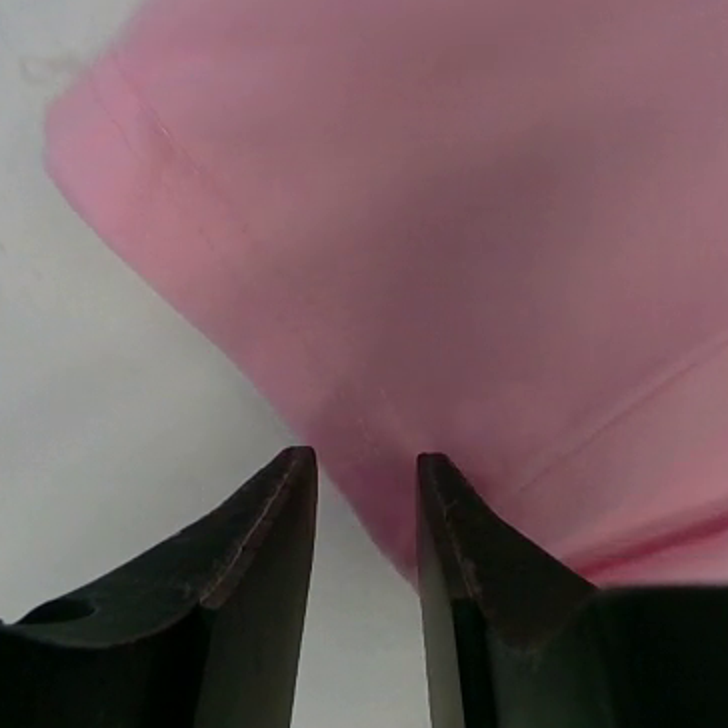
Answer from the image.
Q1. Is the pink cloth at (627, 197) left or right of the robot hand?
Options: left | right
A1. right

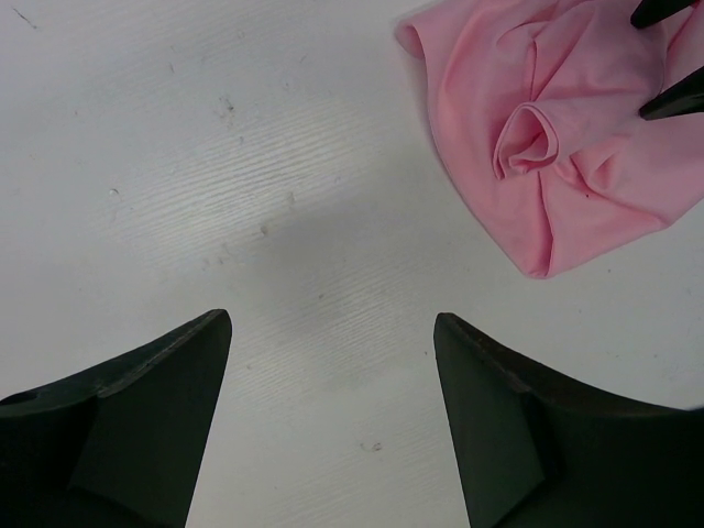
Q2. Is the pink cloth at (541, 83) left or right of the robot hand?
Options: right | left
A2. right

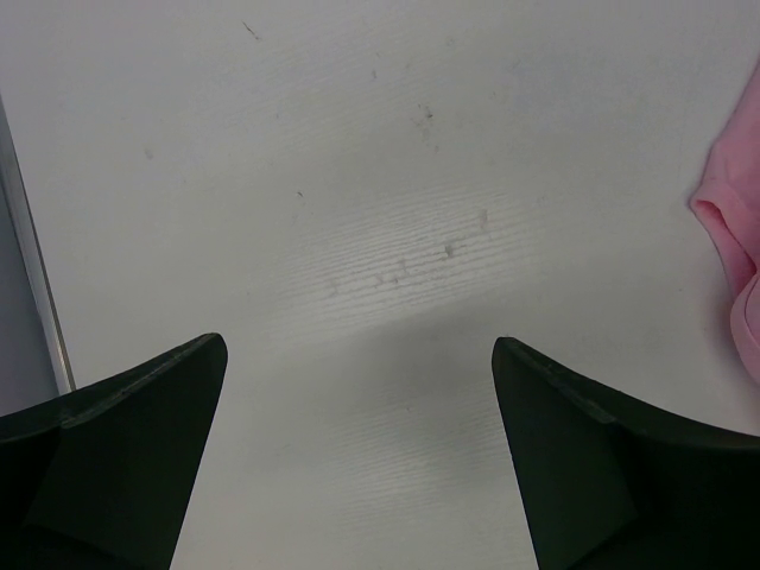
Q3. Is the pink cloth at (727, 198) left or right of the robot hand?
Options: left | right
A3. right

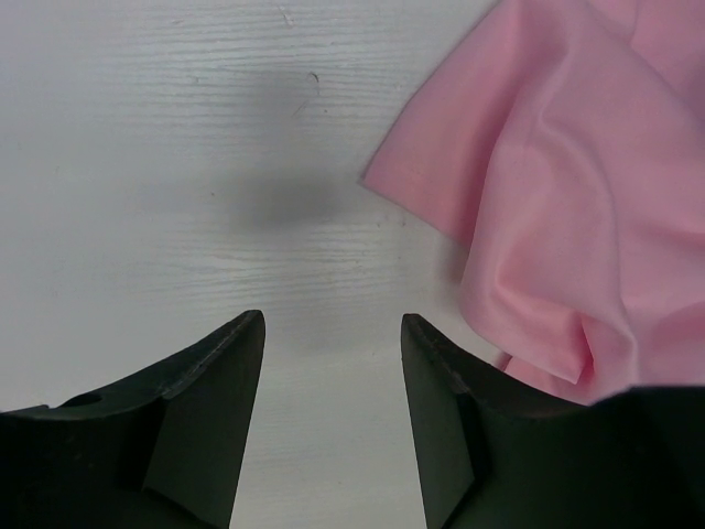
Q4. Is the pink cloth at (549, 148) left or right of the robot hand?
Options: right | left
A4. right

